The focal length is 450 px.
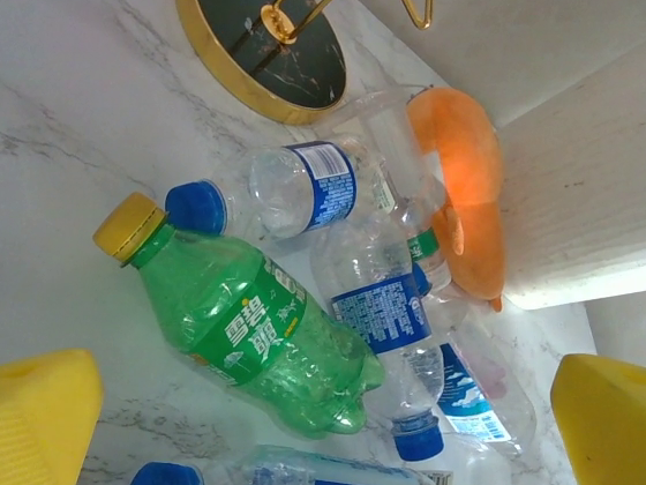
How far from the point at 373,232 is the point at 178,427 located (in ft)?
0.53

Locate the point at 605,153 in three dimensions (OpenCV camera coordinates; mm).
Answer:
(252, -80, 399)

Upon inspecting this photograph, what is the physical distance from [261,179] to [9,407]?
187 millimetres

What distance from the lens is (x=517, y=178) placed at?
1.506ft

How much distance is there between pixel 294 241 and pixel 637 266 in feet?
1.08

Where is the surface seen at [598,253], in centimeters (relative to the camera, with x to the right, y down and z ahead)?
(26.0, 1.0, 42.5)

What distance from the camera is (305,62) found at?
0.36m

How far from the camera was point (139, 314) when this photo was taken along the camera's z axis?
223mm

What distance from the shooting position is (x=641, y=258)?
0.41 meters

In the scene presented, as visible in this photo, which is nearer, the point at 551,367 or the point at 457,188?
the point at 457,188

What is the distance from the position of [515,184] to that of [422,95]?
0.460 feet

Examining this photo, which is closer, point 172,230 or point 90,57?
point 172,230

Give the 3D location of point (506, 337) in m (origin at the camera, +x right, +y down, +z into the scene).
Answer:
(0.198, 0.102, 0.487)

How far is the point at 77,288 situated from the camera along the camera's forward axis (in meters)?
0.21

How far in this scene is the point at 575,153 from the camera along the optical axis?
42.0cm

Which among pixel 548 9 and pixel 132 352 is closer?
pixel 132 352

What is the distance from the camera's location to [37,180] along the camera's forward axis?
20.9 cm

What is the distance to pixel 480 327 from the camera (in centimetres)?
34.1

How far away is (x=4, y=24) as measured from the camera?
0.22m

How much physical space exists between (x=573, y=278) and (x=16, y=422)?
0.49 meters

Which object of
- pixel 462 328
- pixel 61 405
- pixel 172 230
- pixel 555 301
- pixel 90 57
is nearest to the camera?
pixel 61 405

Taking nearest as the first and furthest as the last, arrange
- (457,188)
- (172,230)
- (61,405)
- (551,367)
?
1. (61,405)
2. (172,230)
3. (457,188)
4. (551,367)

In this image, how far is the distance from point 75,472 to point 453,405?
0.30 meters
